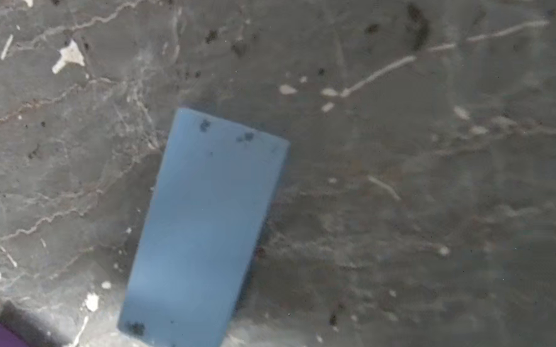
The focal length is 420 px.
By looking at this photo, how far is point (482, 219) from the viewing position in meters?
0.121

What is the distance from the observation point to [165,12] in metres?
0.117

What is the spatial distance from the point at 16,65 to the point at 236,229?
0.086 metres

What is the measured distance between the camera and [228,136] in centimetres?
10.7

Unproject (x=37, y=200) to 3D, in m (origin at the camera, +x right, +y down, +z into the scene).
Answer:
(-0.077, 0.008, 0.121)

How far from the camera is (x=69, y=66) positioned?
0.388 ft

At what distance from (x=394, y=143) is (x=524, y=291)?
4.4 centimetres

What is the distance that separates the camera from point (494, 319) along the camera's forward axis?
0.401 feet

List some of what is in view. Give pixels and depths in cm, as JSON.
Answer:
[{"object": "light-blue block", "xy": [200, 237], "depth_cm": 10.6}]

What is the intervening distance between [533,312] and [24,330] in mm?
143

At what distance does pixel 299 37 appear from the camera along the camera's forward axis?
118 mm

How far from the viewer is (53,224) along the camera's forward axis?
0.121 metres

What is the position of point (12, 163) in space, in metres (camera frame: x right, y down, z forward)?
(-0.086, -0.003, 0.120)

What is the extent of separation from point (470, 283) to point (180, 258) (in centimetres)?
7.2

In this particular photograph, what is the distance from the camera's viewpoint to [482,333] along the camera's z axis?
4.82 inches
